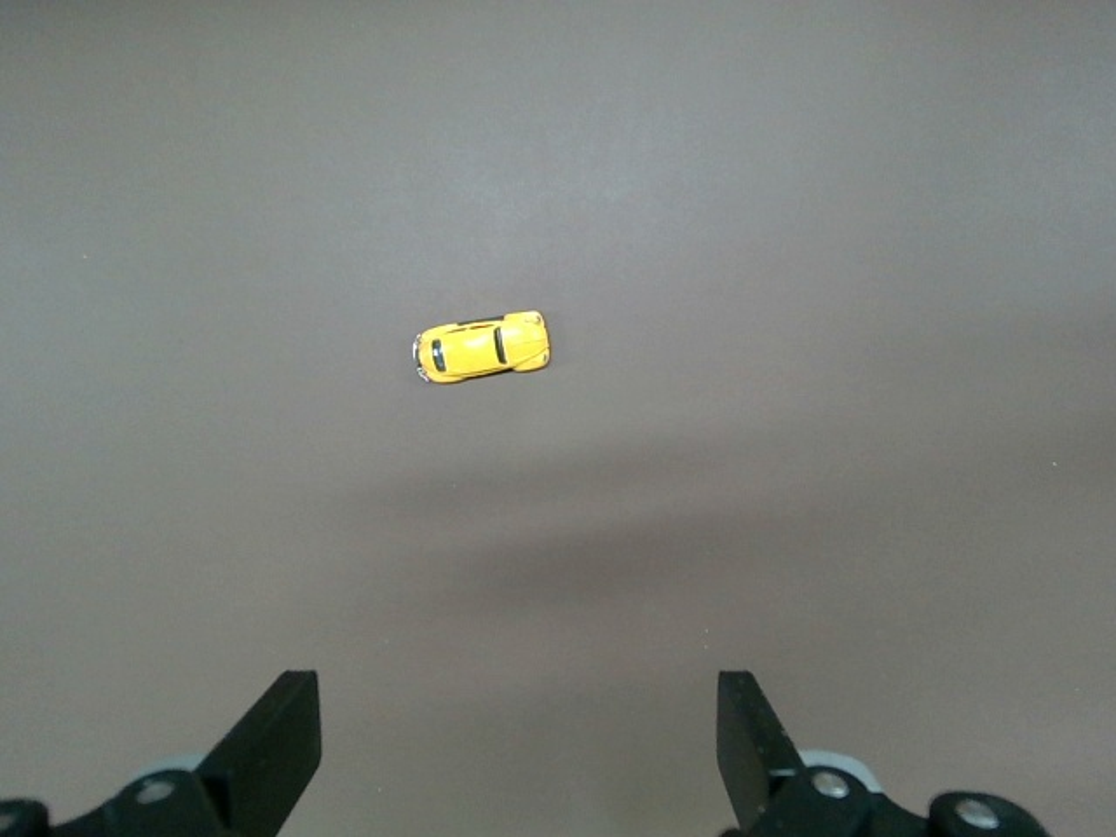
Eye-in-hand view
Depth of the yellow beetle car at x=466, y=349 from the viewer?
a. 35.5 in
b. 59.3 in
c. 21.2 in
c.
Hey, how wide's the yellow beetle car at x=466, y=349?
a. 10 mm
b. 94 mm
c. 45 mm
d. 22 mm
c.
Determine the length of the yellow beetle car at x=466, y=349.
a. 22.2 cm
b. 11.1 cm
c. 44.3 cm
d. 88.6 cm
b.
